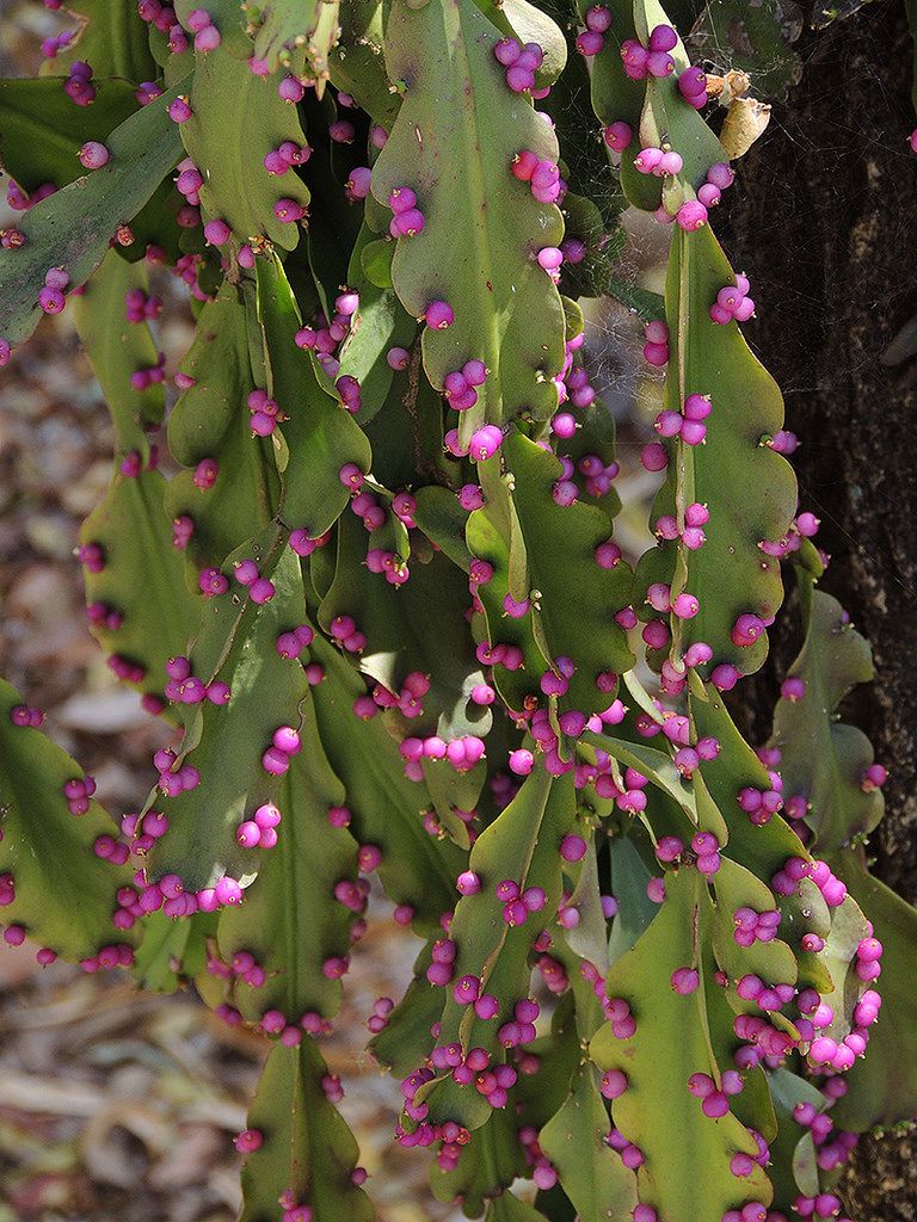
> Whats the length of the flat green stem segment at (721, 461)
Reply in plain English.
It comes to about 4.6 inches.
